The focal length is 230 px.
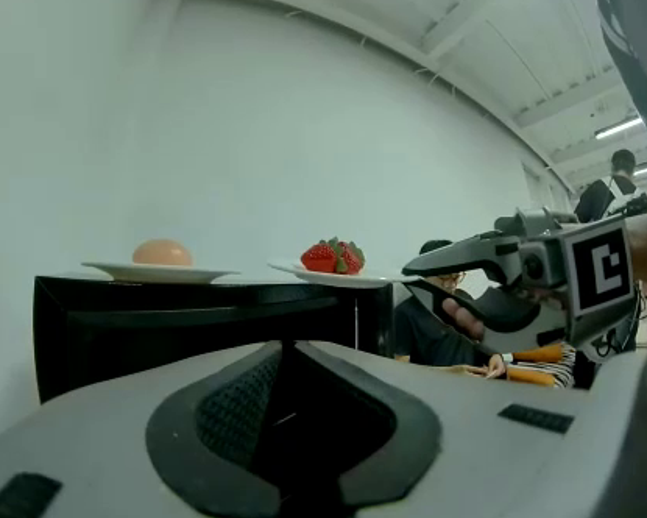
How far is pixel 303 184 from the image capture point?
1026mm

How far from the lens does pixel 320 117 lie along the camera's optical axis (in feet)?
3.54

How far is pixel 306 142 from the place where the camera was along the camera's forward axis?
1.04 metres

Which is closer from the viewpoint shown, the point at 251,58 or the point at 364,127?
the point at 251,58

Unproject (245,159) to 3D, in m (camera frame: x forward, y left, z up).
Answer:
(0.899, 0.324, 0.417)

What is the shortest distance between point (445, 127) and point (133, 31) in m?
2.09

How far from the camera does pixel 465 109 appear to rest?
1781 mm

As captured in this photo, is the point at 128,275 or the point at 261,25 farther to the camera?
the point at 261,25

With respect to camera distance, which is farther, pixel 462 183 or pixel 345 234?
pixel 462 183

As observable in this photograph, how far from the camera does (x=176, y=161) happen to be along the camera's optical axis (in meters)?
0.76

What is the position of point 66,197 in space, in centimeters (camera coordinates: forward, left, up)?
(45.6, 78.6, 16.5)

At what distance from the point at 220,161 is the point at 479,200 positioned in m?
1.91

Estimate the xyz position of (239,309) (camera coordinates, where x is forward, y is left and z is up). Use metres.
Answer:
(0.183, 0.067, -0.042)

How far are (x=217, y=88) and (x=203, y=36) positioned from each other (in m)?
0.36

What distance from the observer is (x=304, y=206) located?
102.8 centimetres

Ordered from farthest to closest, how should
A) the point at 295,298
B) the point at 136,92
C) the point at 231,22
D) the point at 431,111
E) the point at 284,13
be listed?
the point at 431,111 > the point at 284,13 > the point at 231,22 > the point at 136,92 > the point at 295,298

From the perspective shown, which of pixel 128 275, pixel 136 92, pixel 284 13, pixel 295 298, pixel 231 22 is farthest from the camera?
pixel 284 13

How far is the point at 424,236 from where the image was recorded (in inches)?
55.08

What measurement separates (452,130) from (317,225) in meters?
1.50

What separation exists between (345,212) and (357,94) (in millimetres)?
759

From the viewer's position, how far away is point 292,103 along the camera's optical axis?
3.297 ft

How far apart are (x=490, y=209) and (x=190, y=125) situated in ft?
7.36

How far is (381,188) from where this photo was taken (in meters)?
1.25
